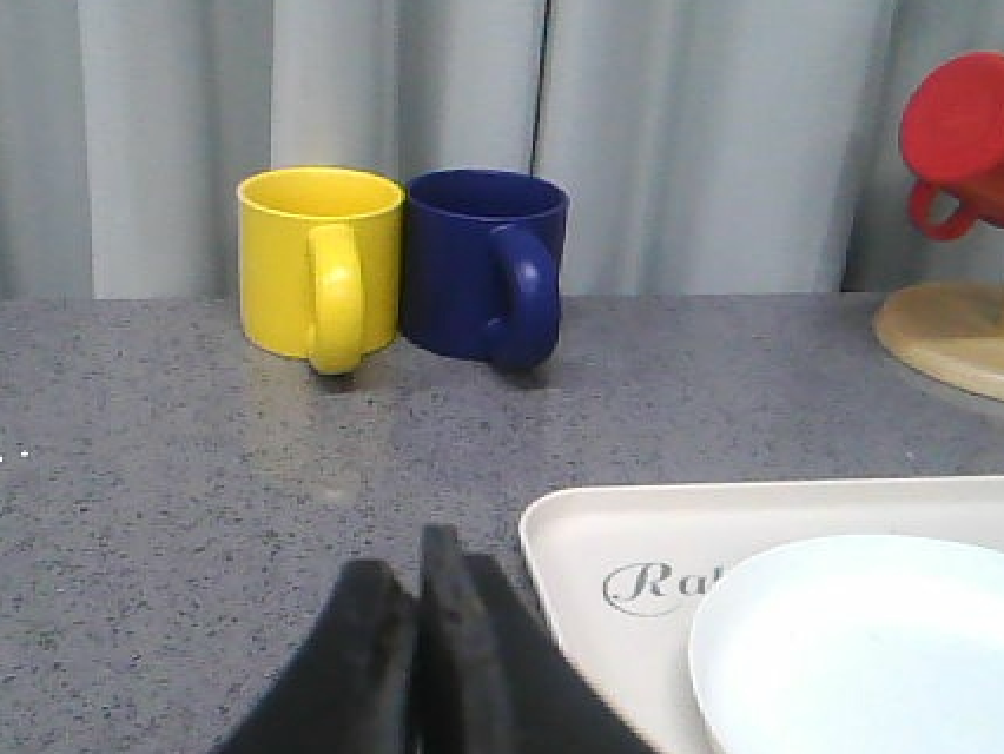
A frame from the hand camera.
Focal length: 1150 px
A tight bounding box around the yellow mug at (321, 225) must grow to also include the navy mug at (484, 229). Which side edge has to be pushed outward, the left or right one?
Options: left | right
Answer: right
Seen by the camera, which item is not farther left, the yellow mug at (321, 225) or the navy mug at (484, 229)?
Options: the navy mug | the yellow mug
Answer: the navy mug
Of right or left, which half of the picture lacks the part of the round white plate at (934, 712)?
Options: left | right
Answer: left
